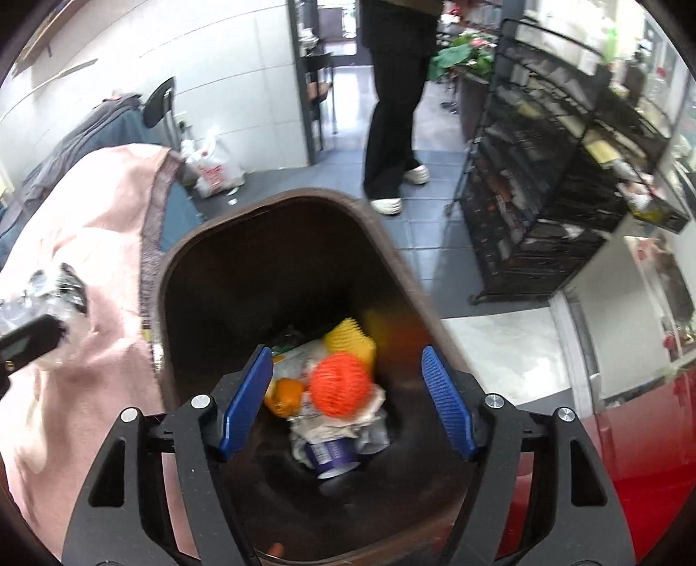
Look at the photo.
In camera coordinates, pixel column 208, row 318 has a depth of 10.6 inches.
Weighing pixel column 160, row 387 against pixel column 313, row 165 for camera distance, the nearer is pixel column 160, row 387.
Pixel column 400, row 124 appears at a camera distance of 35.9 inches.
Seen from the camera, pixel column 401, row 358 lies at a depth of 10.3 inches.
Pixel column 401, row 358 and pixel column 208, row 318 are 8.4 inches apart.
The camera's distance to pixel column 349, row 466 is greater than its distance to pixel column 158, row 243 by 1.7 inches.
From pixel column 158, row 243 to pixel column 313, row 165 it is 48.2 inches.
